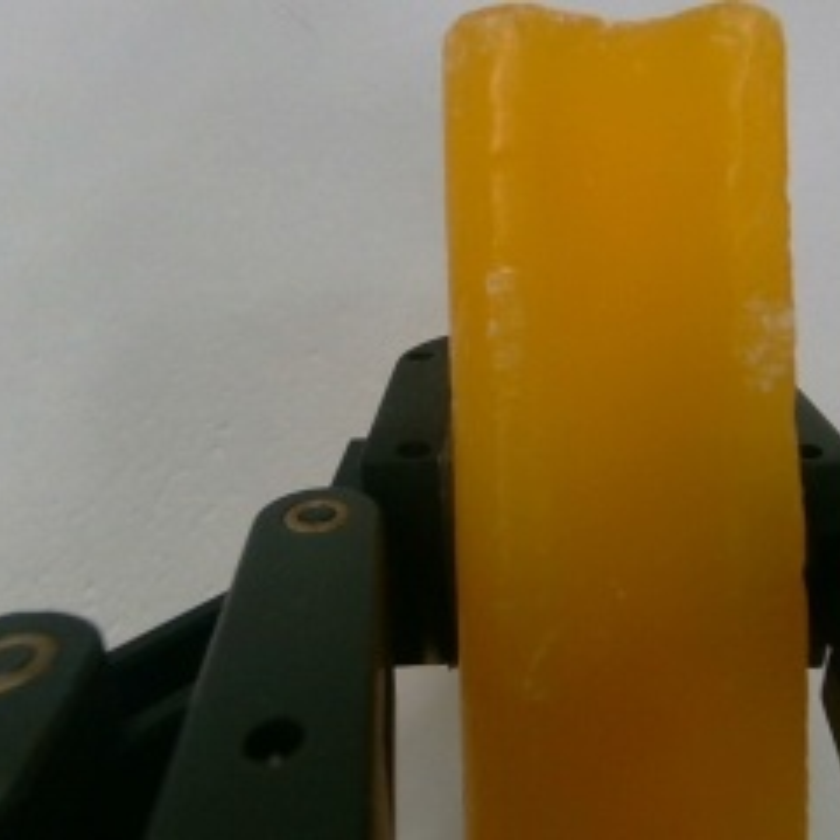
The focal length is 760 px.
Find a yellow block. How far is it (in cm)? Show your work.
Pixel: (628, 481)
Opposite edges: (456, 428), (792, 418)
Size in the image = sqrt((792 - 456)^2 + (428 - 418)^2) = 336 px
True size ≈ 3.3 cm
Distance = focal length * true size / size in the image = 760 * 3.3 / 336 = 7.5 cm
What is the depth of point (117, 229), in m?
0.161
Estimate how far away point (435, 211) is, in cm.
16.4
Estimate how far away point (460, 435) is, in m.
0.077
